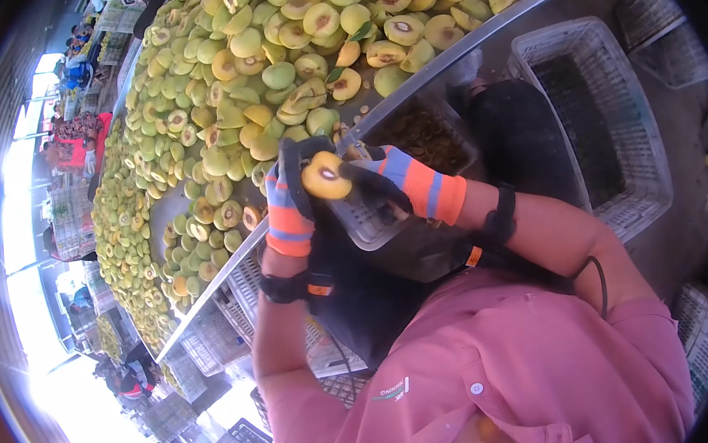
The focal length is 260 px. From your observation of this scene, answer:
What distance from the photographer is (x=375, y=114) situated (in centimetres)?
34.7

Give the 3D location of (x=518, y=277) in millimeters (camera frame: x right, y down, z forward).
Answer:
(230, 78, 299)

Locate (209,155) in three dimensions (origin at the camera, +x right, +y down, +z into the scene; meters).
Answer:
(-0.292, -0.135, 0.448)

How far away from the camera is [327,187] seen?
30.2cm

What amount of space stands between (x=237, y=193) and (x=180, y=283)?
1.216 feet

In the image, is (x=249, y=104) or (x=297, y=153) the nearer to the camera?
(x=297, y=153)

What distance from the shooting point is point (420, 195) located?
0.275 m

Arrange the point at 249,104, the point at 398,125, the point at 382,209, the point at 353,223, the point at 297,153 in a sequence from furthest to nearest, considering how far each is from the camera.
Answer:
the point at 398,125 > the point at 353,223 > the point at 249,104 > the point at 382,209 > the point at 297,153

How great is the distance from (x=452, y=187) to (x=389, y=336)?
0.287 meters

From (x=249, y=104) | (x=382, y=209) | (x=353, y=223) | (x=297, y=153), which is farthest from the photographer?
(x=353, y=223)

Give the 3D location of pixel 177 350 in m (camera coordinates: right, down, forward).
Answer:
(-1.635, 1.176, 1.724)

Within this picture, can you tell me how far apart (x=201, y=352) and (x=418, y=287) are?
152.6 centimetres

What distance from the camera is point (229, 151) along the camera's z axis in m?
0.468

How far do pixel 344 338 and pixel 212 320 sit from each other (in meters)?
1.076

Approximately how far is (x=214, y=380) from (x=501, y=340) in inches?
101.71

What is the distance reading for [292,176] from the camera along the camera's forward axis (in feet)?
0.908

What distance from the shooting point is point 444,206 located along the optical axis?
0.907 feet

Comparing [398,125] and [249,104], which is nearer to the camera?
[249,104]

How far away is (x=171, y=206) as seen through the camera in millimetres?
690

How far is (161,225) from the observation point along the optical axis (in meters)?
0.756

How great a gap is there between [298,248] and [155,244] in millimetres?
907

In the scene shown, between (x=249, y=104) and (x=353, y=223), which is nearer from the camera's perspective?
(x=249, y=104)

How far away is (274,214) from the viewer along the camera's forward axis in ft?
0.946
